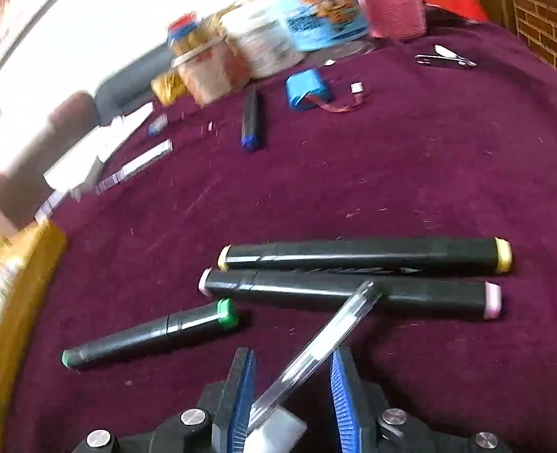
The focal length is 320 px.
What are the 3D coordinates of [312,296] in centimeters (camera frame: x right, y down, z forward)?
(1.5, 3.1, 13.8)

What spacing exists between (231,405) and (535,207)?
0.174 metres

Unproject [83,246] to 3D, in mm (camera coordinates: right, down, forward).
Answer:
(-216, 14, 302)

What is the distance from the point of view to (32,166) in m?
1.216

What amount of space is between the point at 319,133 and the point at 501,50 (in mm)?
237

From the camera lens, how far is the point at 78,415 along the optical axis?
155 millimetres

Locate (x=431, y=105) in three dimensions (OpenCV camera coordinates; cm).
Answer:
(12.2, -10.4, 22.4)

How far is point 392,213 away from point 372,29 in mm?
313

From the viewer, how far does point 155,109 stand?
0.555 m

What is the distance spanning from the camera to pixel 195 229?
227 millimetres

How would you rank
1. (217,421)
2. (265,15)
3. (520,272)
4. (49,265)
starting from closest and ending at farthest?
(217,421), (520,272), (49,265), (265,15)

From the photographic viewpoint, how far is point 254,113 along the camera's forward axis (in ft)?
0.993

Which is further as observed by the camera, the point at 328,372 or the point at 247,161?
the point at 247,161

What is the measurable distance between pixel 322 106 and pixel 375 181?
0.398 feet

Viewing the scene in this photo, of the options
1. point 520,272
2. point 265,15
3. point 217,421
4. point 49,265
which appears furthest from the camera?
point 265,15

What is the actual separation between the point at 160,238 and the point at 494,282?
229 millimetres

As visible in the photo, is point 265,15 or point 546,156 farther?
point 265,15

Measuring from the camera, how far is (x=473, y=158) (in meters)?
0.171

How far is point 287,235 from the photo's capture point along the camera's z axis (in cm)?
18.7

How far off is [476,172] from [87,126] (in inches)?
78.53

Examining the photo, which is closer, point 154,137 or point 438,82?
point 438,82

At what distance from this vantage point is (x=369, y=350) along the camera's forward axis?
4.81 inches

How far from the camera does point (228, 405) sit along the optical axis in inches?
2.94
